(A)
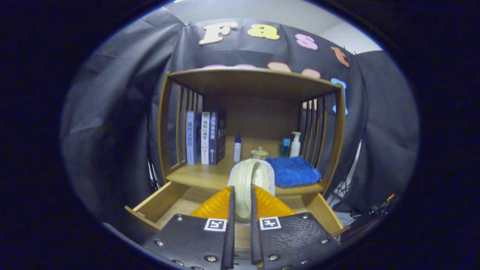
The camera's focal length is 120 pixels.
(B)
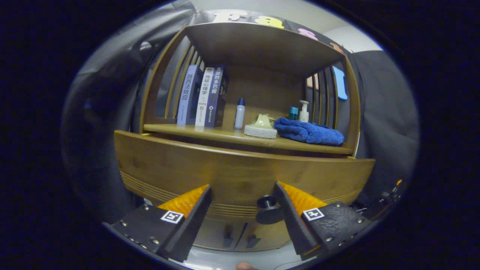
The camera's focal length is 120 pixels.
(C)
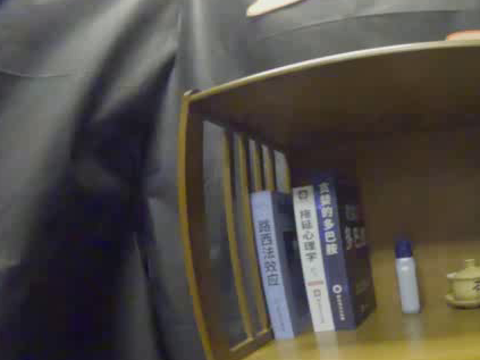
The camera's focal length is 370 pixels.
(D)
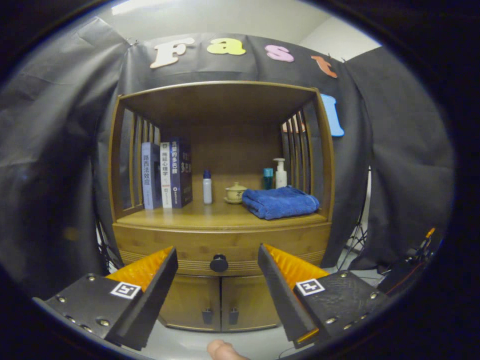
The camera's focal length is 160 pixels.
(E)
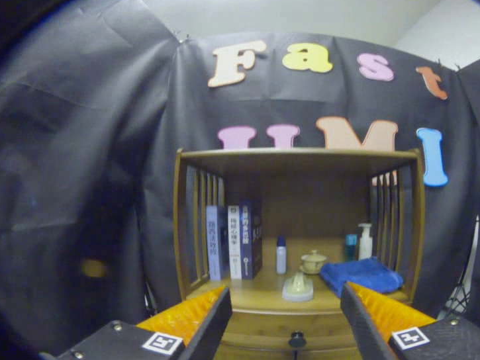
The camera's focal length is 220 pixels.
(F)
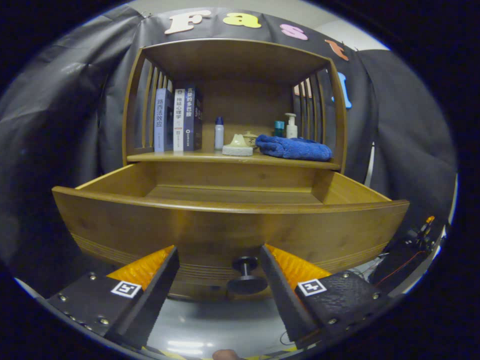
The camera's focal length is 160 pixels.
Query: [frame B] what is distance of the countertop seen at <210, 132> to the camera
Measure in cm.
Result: 24.0 centimetres
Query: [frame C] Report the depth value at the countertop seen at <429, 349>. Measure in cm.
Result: 31.7 centimetres
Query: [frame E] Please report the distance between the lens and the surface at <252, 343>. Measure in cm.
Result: 35.0 centimetres
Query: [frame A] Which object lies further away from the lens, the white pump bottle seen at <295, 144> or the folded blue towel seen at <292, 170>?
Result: the white pump bottle
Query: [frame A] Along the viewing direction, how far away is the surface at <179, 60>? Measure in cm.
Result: 53.2 centimetres
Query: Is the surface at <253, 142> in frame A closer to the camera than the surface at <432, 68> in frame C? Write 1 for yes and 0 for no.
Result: 0
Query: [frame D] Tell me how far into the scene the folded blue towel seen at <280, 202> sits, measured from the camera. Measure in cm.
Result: 37.3 centimetres
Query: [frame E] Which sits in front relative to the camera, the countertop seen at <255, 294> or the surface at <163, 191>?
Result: the countertop seen at <255, 294>
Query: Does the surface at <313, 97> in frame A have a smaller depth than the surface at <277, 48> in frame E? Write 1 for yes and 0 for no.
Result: 1
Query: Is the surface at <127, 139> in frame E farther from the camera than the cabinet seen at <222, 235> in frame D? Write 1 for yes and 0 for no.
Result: 1
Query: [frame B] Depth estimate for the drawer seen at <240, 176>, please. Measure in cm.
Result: 14.3 centimetres
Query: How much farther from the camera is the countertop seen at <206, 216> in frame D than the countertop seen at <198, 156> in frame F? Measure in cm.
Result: 7.1 centimetres
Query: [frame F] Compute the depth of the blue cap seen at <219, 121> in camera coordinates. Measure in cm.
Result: 55.6 centimetres
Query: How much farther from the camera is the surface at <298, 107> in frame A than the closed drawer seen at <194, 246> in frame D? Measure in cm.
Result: 29.1 centimetres
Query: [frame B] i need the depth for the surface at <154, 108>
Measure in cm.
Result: 23.0 centimetres
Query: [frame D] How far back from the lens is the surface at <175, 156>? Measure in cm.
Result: 50.0 centimetres
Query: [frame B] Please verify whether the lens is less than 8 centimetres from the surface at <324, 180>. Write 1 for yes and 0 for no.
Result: 0
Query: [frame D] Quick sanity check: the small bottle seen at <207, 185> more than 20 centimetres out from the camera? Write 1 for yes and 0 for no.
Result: 1
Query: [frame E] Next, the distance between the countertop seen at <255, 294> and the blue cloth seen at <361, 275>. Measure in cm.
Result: 26.7 centimetres
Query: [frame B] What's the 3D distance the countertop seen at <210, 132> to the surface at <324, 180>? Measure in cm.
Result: 22.9 centimetres
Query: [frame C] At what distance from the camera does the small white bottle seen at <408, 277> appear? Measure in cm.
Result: 51.2 centimetres
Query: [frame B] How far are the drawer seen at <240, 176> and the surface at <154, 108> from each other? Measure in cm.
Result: 26.4 centimetres
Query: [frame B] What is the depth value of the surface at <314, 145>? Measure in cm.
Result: 25.3 centimetres
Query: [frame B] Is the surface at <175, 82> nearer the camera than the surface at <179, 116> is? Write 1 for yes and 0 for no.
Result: 1
